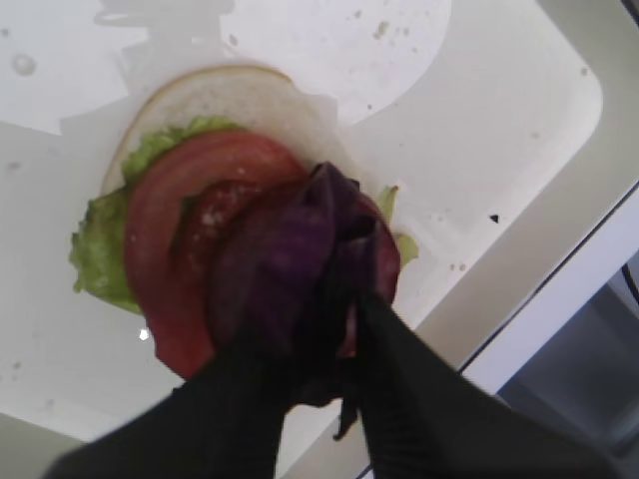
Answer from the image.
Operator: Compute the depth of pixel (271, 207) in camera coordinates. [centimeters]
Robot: It's 12.8 centimeters away.
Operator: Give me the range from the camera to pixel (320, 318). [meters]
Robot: 0.108 meters, roughly.
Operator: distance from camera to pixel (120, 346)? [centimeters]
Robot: About 18.2 centimeters from the camera.
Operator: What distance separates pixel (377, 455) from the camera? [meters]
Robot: That's 0.094 meters.
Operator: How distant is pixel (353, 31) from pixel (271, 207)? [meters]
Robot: It's about 0.066 meters.
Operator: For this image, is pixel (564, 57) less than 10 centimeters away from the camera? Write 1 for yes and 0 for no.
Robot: 0
